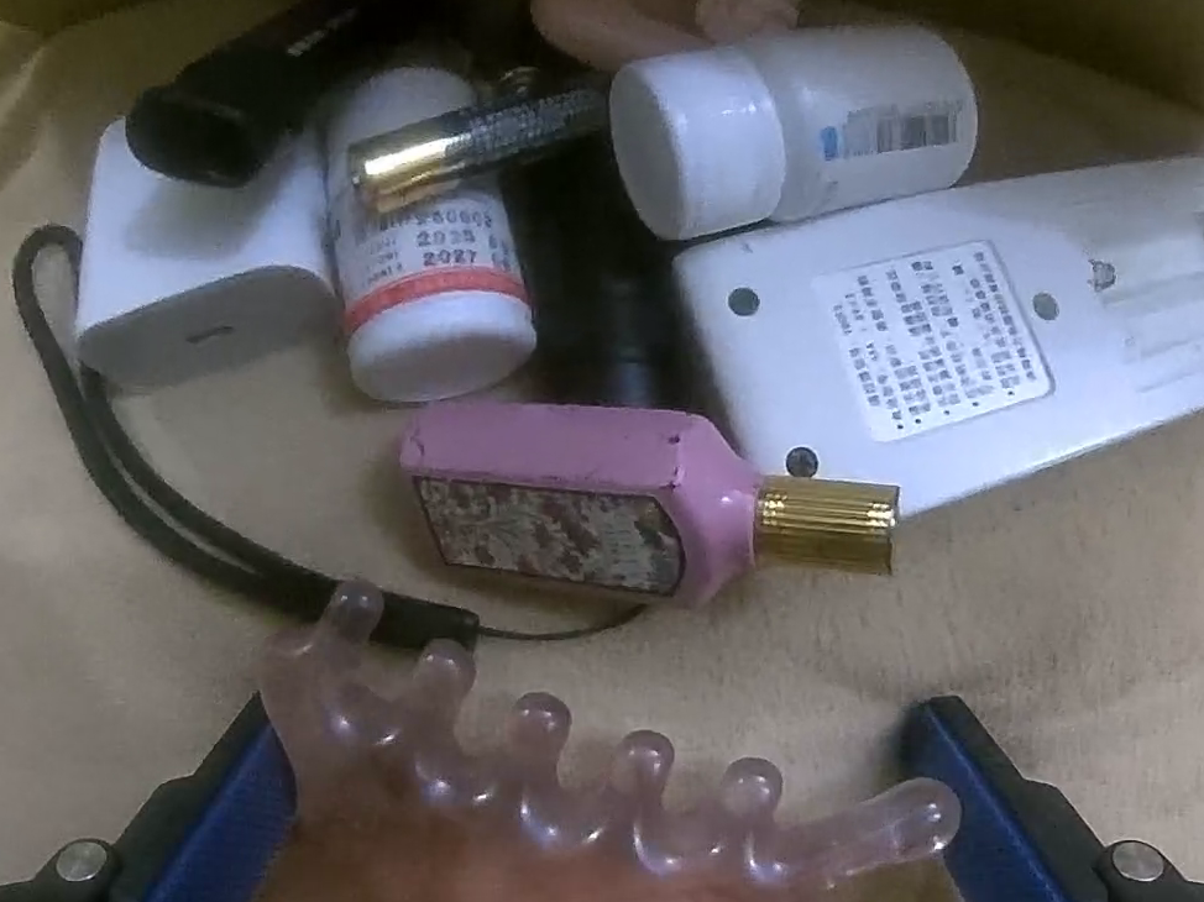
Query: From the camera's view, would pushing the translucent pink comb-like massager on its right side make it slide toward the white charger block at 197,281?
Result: yes
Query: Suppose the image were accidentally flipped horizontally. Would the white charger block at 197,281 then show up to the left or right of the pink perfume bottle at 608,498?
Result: right
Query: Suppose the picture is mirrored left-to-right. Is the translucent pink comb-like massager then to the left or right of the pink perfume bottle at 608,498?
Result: right
